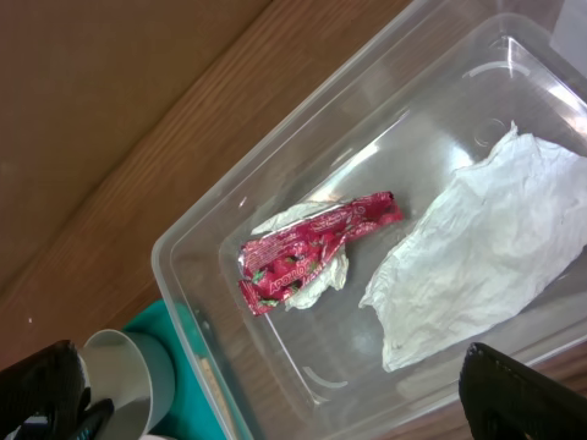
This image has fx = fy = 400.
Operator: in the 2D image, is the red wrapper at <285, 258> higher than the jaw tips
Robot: Yes.
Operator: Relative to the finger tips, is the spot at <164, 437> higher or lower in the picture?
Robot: The spot at <164, 437> is lower in the picture.
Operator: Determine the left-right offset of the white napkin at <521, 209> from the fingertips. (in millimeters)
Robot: Close to 167 mm to the right.
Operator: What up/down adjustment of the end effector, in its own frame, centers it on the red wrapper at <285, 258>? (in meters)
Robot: Move the gripper 0.088 m down.
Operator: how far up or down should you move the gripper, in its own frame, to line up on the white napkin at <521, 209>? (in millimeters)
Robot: Move 32 mm down.
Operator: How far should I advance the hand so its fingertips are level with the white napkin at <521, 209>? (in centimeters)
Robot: Something like 17.1 cm.
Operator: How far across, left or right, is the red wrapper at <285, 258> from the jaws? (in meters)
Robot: I'd say 0.012 m to the right.
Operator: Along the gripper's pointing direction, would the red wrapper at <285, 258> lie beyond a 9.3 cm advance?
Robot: yes
